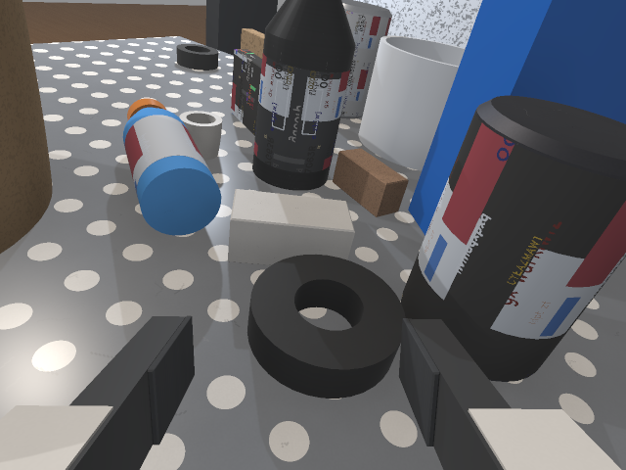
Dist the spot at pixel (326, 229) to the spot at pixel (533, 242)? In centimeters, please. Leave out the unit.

10.1

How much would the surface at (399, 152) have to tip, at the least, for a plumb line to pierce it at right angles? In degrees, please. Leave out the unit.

89

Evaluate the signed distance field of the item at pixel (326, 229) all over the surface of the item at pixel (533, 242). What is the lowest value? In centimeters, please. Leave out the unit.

3.4

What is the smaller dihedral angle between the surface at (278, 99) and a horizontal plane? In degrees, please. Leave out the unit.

90

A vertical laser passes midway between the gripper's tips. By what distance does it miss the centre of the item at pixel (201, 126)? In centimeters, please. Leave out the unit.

22.4

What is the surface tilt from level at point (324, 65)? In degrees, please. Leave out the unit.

90

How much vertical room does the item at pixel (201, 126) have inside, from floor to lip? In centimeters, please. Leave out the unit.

2.6

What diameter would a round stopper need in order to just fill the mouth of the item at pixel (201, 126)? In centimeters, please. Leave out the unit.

2.2

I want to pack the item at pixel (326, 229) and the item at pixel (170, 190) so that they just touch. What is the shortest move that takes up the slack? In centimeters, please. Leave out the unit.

0.7

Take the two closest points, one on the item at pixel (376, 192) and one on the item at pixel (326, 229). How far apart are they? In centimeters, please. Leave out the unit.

4.4

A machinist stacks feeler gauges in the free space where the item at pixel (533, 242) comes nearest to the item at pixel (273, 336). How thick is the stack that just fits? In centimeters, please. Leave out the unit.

0.8

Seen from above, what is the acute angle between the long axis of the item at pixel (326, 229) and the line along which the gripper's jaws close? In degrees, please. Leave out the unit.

4

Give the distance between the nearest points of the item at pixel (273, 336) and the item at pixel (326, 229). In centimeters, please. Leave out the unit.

1.0

